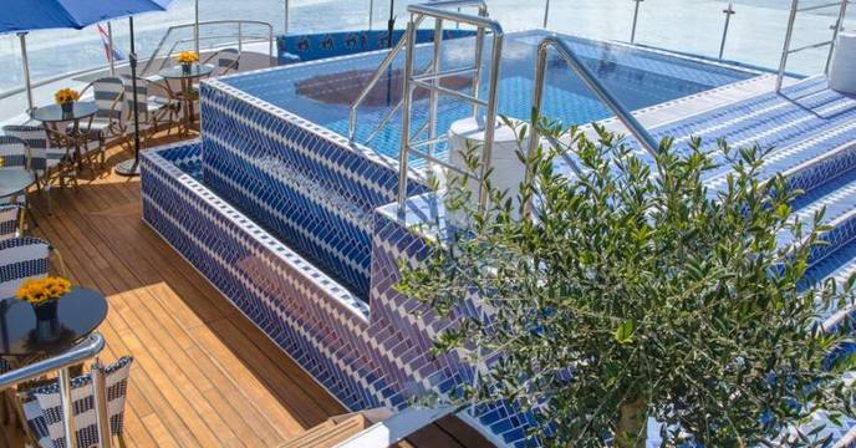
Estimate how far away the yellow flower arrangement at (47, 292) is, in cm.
339.8
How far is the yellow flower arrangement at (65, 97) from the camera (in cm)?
619.1
